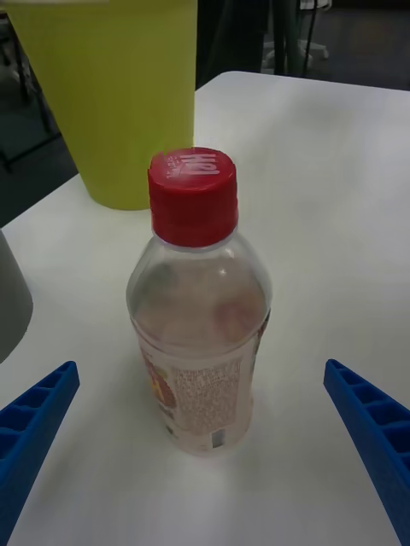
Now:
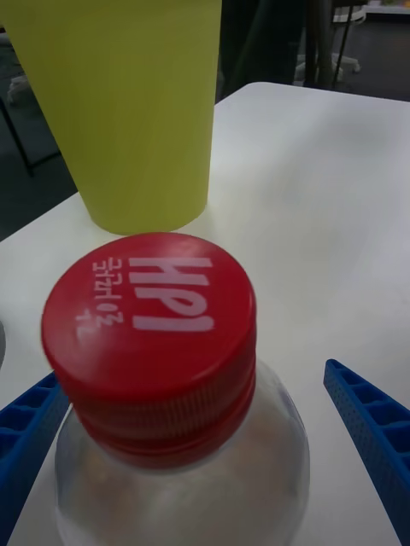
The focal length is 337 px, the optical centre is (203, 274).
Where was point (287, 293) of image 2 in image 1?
[264, 247]
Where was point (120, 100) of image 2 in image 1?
[118, 88]
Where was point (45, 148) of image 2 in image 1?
[23, 142]
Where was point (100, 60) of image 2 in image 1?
[101, 54]
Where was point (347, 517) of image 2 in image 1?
[314, 395]
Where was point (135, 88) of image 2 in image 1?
[130, 77]
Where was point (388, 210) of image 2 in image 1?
[347, 178]
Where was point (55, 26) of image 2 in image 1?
[64, 28]
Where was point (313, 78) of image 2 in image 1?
[283, 66]
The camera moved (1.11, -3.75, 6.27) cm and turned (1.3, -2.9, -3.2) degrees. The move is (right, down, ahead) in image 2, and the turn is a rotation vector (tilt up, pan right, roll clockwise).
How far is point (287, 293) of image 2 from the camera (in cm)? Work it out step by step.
Same point in image 1: (264, 247)
Lens distortion: small
Corrected for the turn = (264, 247) rotated by (-1.3, 2.9, 3.2) degrees = (283, 258)
Shift in y = 258 - 293 = -35 px
Pixels from centre = 258 - 274 = -16 px
Depth = (focal length * move down - pixels from centre * move ahead) / shift = (337 * (-3.75) - (-16) * 6.27) / (-35) = (-1263.75 - (-100.32)) / (-35) = -1163.43 / (-35) = 33.2 cm
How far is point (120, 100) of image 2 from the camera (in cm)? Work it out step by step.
Same point in image 1: (118, 88)
Lens distortion: small
Corrected for the turn = (118, 88) rotated by (-1.3, 2.9, 3.2) degrees = (147, 96)
Shift in x = 147 - 120 = 27 px
Pixels from centre = 147 - 203 = -56 px
Depth = (focal length * move right - pixels from centre * move ahead) / shift = (337 * 1.11 - (-56) * 6.27) / 27 = (374.07 - (-351.12)) / 27 = 725.19 / 27 = 26.9 cm
